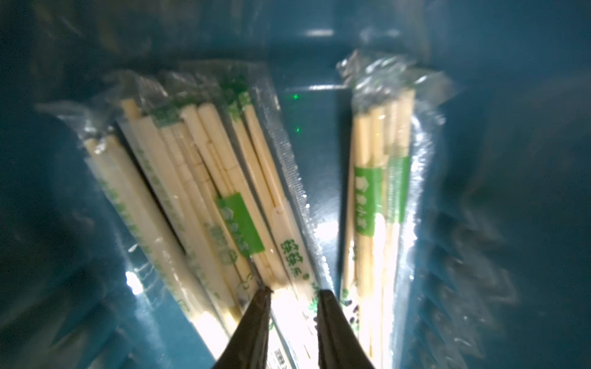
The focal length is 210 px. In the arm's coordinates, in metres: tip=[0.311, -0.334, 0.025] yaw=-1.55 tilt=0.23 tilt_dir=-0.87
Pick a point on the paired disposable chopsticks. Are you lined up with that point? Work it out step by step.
Paired disposable chopsticks: pixel (204, 178)
Spot straight below the gripper: (295, 299)
Gap right in the image ≈ -0.032 m
Gap up in the image ≈ 0.057 m
Image right, in the arm's axes = (cos(yaw), sin(yaw)) = (cos(-1.55), sin(-1.55)) = (0.021, -1.000)
Image up, in the arm's axes = (-sin(yaw), cos(yaw)) = (1.000, 0.021)
Move = gap right * image right + gap up * image up = -0.032 * (0.021, -1.000) + 0.057 * (1.000, 0.021) = (0.056, 0.033) m
Goal = tip + move = (0.311, -0.334) + (0.056, 0.033) = (0.367, -0.301) m
Distance to move = sqrt(0.056^2 + 0.033^2) = 0.065 m
Lined up (within 0.02 m)? 0.065 >= 0.02, so no
